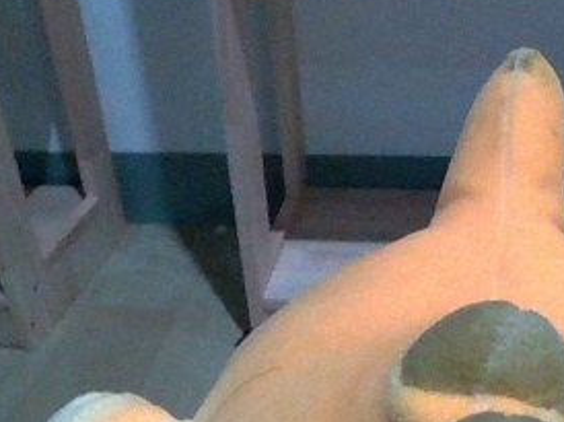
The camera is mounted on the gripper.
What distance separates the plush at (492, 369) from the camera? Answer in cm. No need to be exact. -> 8 cm
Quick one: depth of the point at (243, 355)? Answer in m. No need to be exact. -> 0.17 m
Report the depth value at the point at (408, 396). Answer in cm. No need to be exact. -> 9 cm
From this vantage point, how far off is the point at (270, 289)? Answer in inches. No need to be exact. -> 41 in
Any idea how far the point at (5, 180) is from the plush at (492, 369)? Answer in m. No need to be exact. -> 0.99 m
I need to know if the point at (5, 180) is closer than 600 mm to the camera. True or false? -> false
